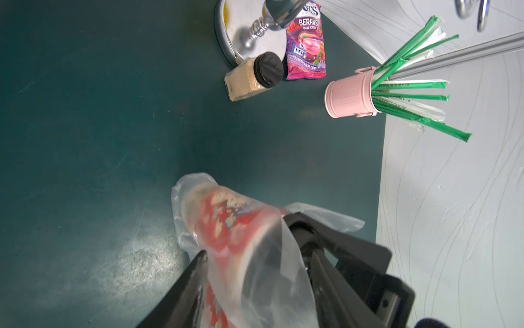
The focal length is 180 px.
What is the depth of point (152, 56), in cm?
25.6
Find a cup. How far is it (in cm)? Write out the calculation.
Location: (348, 100)
Endpoints: (324, 95), (371, 91)
Apparent size = √((371 - 324)² + (95 - 91)²) = 47 px
True size ≈ 10.6 cm
Distance from the camera = focal length × true size / apparent size = 180 × 10.6 / 47 = 40.6 cm
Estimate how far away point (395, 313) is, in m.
0.139
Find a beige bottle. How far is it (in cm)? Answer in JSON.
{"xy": [259, 73], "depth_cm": 23.9}
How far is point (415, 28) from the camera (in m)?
0.492
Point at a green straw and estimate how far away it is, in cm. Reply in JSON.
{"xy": [383, 106], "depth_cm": 38.9}
